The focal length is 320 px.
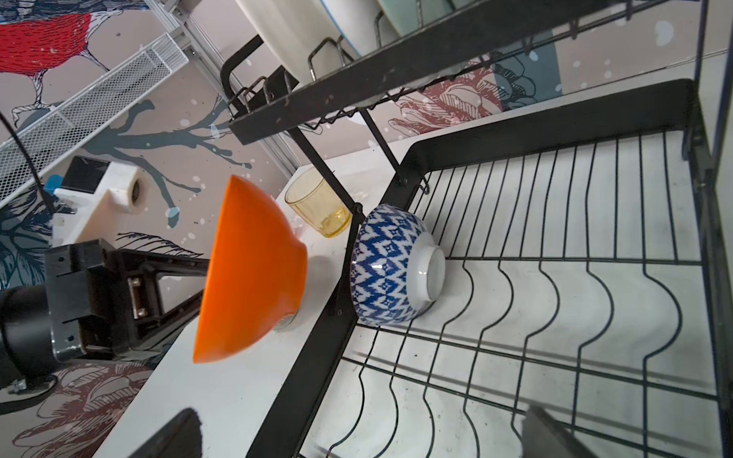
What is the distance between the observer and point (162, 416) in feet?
1.56

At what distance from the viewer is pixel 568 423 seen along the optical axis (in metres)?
0.21

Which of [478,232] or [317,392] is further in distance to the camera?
[478,232]

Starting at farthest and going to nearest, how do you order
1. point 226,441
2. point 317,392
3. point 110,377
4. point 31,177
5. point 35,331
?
point 110,377 > point 31,177 > point 226,441 > point 317,392 > point 35,331

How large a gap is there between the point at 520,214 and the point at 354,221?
0.563 feet

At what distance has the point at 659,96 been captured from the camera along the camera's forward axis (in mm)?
293

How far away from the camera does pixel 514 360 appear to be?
247mm

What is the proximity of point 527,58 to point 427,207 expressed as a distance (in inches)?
10.77

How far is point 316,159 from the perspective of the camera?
1.014 feet

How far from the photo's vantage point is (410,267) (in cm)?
27.6

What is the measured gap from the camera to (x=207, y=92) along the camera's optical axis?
2.446 feet

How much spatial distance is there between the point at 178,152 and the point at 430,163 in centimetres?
55.1

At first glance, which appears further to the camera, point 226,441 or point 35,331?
point 226,441

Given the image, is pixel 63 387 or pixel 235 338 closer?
pixel 235 338

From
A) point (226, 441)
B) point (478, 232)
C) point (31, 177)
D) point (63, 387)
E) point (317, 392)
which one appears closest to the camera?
point (317, 392)

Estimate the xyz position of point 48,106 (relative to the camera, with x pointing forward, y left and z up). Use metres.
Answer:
(0.533, 0.531, 0.191)

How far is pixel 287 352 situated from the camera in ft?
1.39

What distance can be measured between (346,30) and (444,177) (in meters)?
0.32

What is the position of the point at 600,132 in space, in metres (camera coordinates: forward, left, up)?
(0.337, -0.241, 0.093)

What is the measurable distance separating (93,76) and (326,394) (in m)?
0.66

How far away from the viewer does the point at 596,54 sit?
17.72 inches

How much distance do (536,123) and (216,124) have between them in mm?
682

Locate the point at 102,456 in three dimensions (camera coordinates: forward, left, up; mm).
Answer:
(487, 414, -334)
